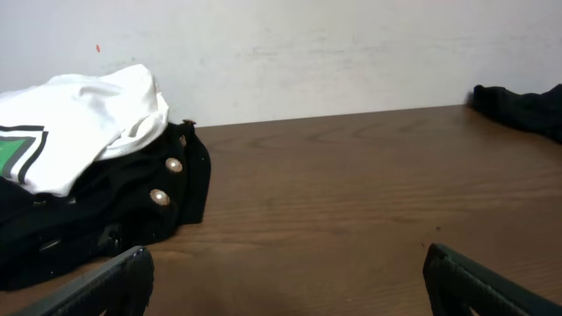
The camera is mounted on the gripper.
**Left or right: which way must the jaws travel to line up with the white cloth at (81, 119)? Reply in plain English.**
I'd say left.

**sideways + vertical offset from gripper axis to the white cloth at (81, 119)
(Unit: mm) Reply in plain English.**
Move 234 mm left and 31 mm down.

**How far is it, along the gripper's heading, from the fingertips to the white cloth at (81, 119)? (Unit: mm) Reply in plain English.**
Around 242 mm to go.

